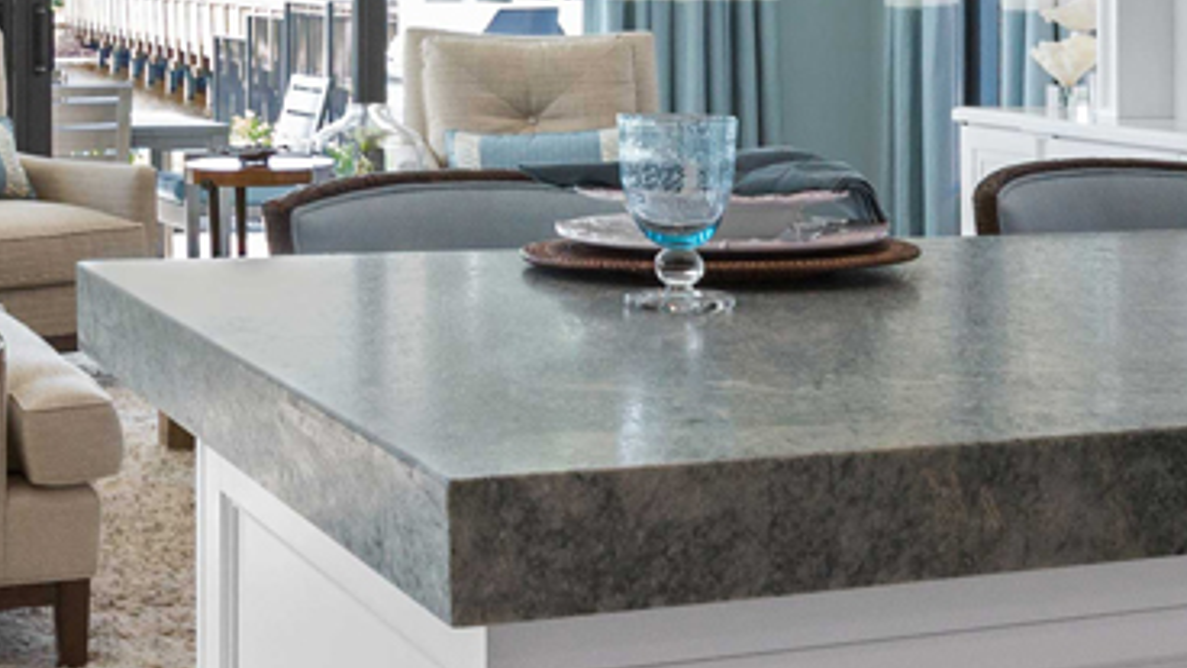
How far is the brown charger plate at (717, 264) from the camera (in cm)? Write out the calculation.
Endpoints: (527, 267), (919, 257)
Physical span ~ 27.9 cm
Apparent span = sqrt((919 - 527)**2 + (267 - 257)**2) = 392 px
Focal length ~ 2440 px
Depth = focal length * physical span / apparent span = 2440 * 27.9 / 392 = 173.7 cm
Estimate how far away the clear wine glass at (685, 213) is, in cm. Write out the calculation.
Endpoints: (680, 113), (680, 314)
Physical span ~ 13.3 cm
Apparent span = 314 - 113 = 201 px
Depth = focal length * physical span / apparent span = 2440 * 13.3 / 201 = 161.5 cm
